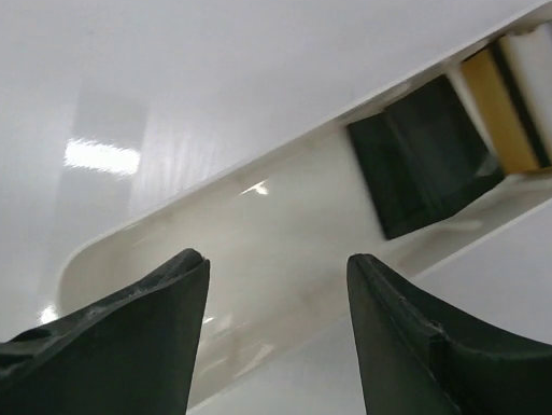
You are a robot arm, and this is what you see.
Prompt: Length of the straight line joining the spot at x=166, y=153 and the spot at x=105, y=21 in inches? Leave out the unit.
Response: 3.9

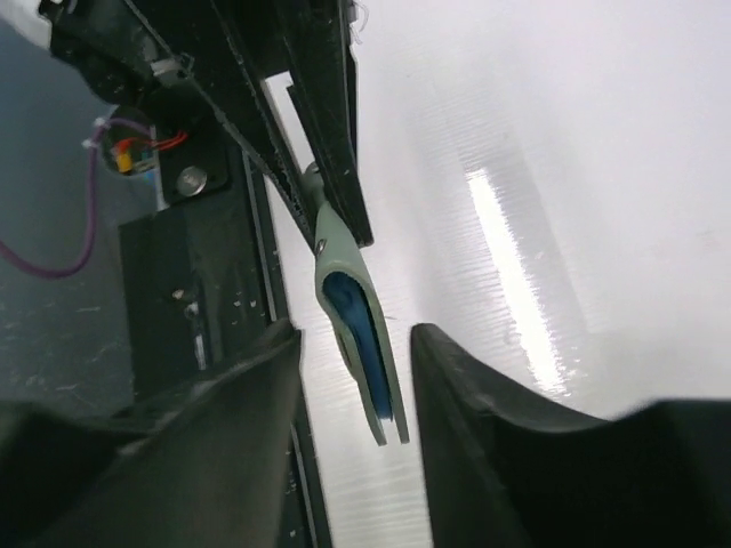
Prompt: Length of the straight line joining the spot at x=685, y=242 and the spot at x=246, y=291 in inches? Leave out the unit.
Response: 13.3

